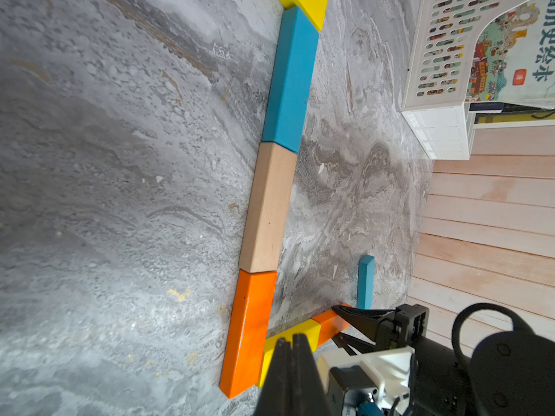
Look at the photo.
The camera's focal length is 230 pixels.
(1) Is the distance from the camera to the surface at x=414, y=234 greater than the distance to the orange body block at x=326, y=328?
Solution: Yep
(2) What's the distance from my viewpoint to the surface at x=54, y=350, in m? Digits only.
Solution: 0.108
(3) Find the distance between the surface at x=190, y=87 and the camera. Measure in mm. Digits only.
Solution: 135
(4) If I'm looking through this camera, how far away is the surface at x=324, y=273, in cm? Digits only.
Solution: 27.8
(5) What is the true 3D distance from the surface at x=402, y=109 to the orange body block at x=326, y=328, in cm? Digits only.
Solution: 35.1
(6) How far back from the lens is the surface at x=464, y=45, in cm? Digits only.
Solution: 34.0
